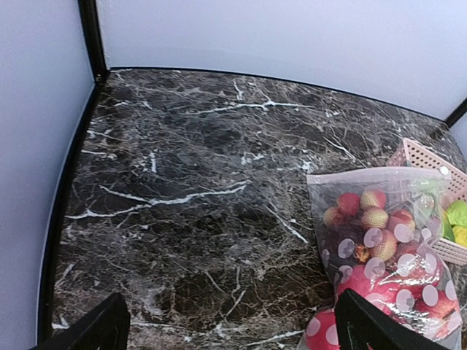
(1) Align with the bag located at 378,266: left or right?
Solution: right
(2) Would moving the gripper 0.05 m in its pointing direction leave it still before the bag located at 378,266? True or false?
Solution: True.
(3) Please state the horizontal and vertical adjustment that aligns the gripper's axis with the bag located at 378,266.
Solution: Right by 0.165 m / down by 0.099 m.
